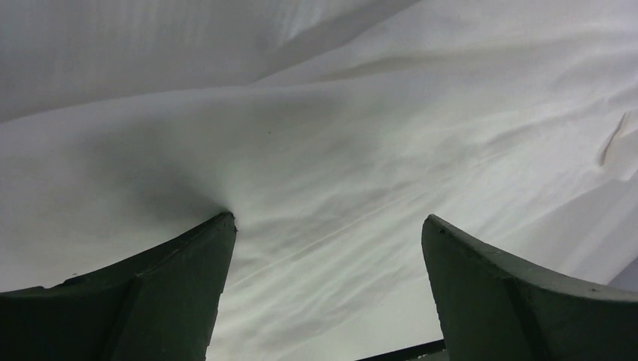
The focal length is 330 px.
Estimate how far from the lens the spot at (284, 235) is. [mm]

172

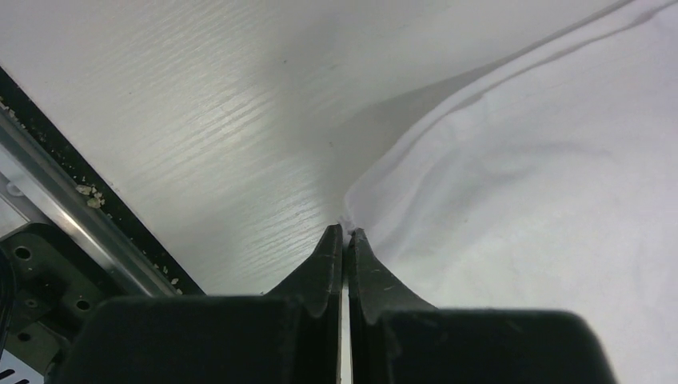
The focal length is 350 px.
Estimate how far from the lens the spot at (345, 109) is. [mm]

173

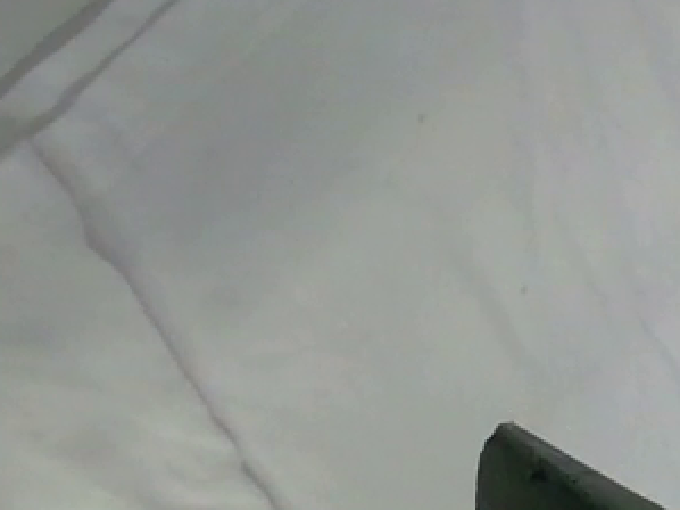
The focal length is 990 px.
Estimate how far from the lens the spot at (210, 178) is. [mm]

236

